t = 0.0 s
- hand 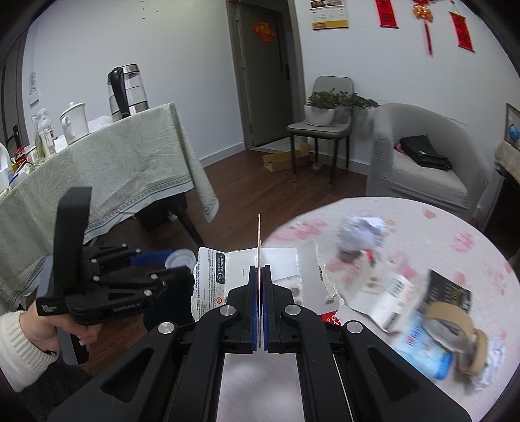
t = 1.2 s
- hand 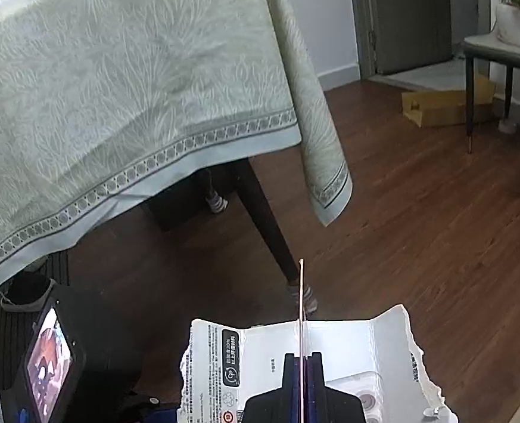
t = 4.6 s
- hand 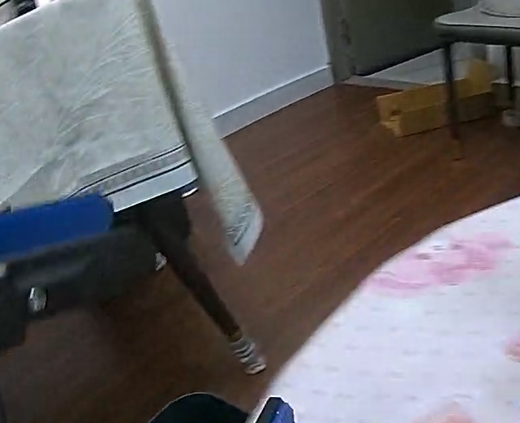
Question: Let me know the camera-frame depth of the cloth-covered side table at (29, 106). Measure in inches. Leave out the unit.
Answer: 21.6

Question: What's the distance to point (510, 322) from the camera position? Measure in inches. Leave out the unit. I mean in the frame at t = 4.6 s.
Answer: 7.9

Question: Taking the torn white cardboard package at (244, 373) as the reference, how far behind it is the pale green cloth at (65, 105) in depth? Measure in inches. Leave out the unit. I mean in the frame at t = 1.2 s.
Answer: 8.5

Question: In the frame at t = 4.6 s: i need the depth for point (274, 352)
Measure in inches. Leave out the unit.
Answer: 38.1

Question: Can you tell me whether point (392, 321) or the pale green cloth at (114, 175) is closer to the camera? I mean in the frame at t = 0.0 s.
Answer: point (392, 321)

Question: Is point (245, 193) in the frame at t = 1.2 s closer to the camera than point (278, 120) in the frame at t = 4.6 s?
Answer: Yep

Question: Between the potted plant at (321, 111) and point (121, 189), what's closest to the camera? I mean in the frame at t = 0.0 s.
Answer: point (121, 189)

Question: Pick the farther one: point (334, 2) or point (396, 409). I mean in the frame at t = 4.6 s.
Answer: point (334, 2)

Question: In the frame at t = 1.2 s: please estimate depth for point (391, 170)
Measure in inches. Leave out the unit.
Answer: 47.6

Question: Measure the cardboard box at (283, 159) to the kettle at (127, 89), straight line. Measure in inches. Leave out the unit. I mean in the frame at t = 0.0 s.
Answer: 59.4

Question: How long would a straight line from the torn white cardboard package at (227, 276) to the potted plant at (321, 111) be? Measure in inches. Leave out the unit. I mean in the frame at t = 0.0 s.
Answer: 53.6

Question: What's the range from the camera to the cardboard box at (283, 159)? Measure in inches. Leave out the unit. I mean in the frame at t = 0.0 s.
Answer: 71.0

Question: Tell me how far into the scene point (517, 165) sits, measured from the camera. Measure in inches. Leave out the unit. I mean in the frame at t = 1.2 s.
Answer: 43.0

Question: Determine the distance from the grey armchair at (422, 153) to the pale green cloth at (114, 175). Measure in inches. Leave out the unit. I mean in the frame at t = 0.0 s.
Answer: 55.5

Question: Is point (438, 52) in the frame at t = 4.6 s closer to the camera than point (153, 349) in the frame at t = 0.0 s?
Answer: Nope

